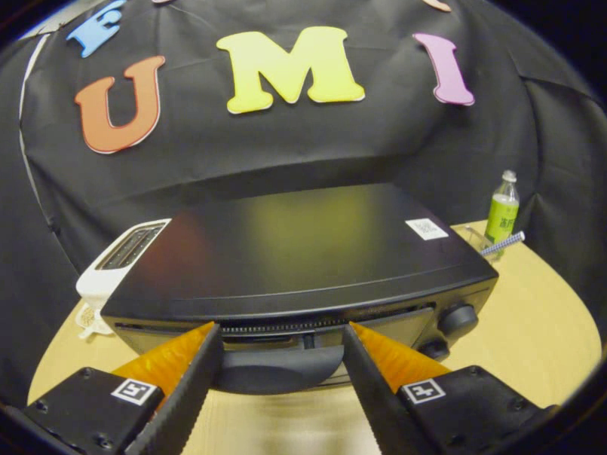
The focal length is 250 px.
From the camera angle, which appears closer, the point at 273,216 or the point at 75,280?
the point at 273,216

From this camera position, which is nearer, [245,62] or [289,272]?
[289,272]

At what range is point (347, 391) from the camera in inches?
8.98

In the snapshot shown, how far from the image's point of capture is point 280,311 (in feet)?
0.452

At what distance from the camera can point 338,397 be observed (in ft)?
0.727

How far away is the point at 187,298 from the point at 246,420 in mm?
205

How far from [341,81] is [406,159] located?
291 mm

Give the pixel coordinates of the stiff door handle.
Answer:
(277, 369)

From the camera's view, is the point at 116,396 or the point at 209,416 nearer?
the point at 116,396

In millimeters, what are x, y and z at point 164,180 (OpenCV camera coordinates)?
(-352, -145, 553)

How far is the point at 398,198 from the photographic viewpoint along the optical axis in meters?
0.283

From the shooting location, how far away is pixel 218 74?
0.482 m

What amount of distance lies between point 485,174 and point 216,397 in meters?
0.955

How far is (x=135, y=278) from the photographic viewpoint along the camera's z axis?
6.94 inches

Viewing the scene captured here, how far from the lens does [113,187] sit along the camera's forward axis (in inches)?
20.90

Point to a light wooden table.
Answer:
(549, 324)

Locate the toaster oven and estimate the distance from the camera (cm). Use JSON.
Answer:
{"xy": [292, 252], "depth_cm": 19.5}

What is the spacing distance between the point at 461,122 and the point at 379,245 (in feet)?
2.256

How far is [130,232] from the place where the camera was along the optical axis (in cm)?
36.0

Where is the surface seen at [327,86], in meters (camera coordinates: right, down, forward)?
(0.069, -0.412, 0.529)
